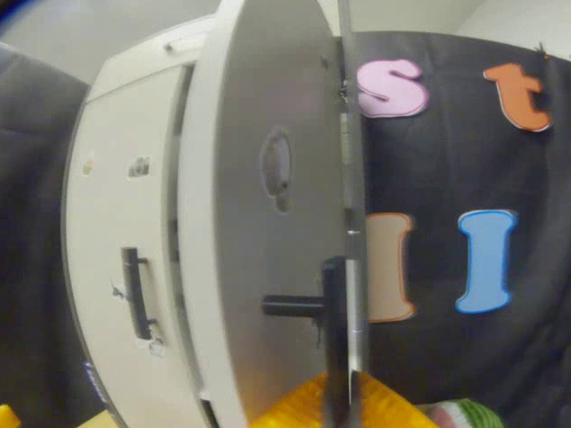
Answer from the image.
1. How far does the camera sit from the surface at column 380, row 108? (in cm)
68 cm.
2. Estimate depth: the surface at column 449, row 255. (in cm)
The depth is 61 cm.
3. i need the depth for the surface at column 513, row 222
(in cm)
The camera is 55 cm from the surface at column 513, row 222.
4. The surface at column 467, row 361 is how far from the camera? (in cm)
I'd estimate 57 cm.
5. Work out how much farther the surface at column 433, row 61 lies from the camera than the surface at column 138, row 239 does. (in cm)
Estimated 26 cm.
6. How far from the camera would you say the surface at column 561, row 320 is? (in cm)
It's 46 cm away.
7. Find the real distance, not the image one, between the surface at column 449, row 255 and the surface at column 380, row 108. (in cm)
Roughly 46 cm.
